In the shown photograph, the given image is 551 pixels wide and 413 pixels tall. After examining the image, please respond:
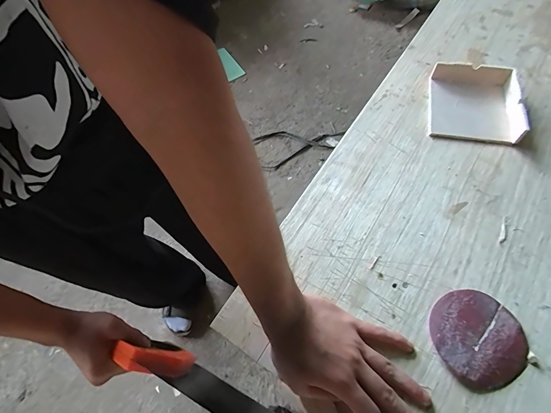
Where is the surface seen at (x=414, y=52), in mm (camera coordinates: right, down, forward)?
(242, -269, 565)

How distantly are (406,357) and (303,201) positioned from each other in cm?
21.7

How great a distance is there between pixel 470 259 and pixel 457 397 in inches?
5.99

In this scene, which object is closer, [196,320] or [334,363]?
[334,363]

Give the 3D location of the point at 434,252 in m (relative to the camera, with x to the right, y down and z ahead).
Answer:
(0.194, 0.056, 0.395)

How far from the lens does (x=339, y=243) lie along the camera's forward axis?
1.333ft

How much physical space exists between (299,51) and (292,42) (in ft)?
0.27

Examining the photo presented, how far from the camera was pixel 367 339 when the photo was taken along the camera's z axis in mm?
338

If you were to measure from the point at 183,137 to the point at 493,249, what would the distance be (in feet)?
1.28

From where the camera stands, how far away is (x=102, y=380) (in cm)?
37.7

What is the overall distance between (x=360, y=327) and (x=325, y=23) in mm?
1813

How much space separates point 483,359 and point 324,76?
5.034ft

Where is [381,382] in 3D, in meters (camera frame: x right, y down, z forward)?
(0.103, 0.170, 0.314)

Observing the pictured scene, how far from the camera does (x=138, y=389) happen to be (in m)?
1.01

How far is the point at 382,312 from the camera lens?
1.203 ft

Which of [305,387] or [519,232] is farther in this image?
[519,232]

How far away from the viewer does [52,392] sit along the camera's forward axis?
101.7 cm

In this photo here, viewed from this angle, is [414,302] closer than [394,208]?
Yes

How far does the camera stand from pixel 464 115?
1.571 feet

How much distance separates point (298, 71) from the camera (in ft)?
5.44

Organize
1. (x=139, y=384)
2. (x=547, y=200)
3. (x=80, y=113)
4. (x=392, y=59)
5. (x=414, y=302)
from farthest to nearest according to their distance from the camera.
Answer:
(x=392, y=59) > (x=139, y=384) > (x=547, y=200) > (x=414, y=302) > (x=80, y=113)

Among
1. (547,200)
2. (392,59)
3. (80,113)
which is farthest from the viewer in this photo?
(392,59)

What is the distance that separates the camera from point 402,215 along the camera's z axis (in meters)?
0.42
